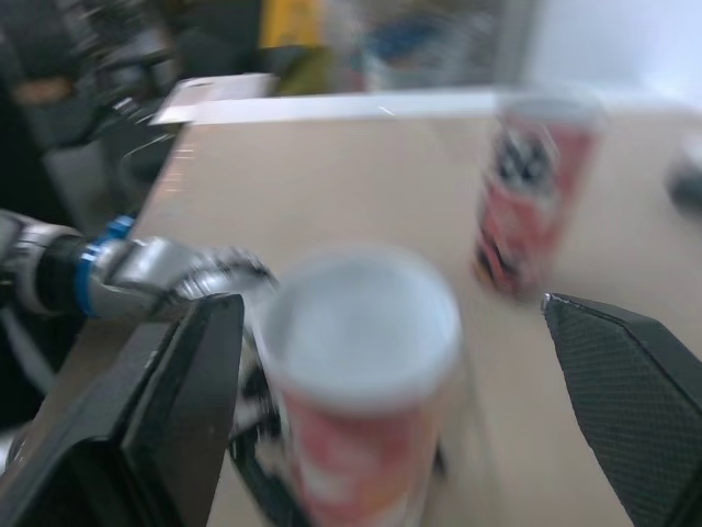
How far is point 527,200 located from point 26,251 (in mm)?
375

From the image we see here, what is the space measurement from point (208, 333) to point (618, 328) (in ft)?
0.24

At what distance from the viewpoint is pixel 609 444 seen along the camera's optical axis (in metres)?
0.08

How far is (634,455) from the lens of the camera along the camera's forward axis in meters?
0.07

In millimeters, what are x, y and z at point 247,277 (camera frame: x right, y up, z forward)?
(-75, -9, 310)

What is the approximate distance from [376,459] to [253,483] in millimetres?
104

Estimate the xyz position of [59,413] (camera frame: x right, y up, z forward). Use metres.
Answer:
(-0.206, -0.105, 0.301)

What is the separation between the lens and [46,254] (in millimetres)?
326

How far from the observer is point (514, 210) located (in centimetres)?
32.4

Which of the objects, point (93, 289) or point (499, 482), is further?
point (93, 289)

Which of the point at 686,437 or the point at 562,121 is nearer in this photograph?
the point at 686,437

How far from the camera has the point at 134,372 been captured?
0.213ft

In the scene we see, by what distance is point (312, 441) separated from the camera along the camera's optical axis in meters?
0.15

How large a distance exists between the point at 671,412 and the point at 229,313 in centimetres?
7.9

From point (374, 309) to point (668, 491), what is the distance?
0.11 m

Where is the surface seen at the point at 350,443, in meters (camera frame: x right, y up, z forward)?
(-0.001, -0.060, 0.145)

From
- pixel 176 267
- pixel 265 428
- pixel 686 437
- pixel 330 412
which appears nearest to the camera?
pixel 686 437

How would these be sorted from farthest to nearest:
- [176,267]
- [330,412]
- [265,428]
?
[176,267]
[265,428]
[330,412]

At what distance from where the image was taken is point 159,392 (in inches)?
2.47

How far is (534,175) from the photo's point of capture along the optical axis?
0.990ft

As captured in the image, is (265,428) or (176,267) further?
(176,267)

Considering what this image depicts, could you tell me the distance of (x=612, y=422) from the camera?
0.08 metres

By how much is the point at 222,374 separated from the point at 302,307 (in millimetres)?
76
